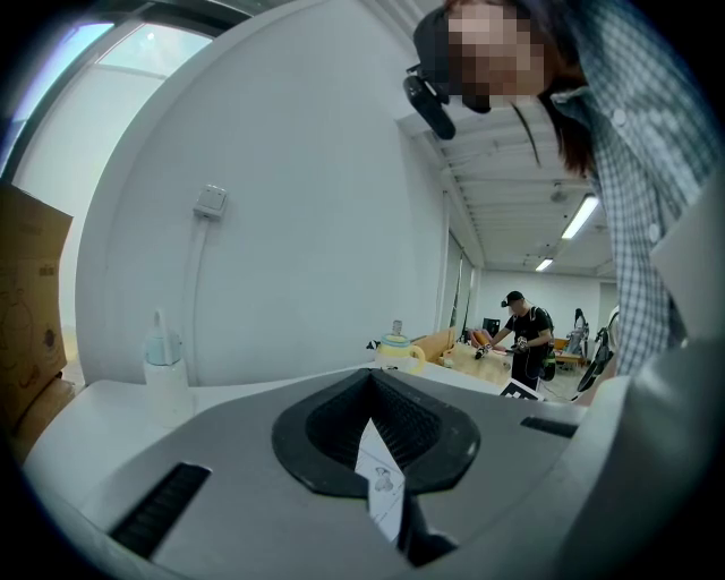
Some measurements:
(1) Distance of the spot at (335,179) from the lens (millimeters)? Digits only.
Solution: 681
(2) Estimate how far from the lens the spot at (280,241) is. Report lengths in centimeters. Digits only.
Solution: 54.6
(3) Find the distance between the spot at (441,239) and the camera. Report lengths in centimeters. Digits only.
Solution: 176.5
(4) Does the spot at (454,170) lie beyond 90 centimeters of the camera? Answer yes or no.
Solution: yes
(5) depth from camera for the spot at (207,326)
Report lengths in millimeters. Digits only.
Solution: 393
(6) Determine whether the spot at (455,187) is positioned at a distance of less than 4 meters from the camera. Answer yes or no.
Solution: yes
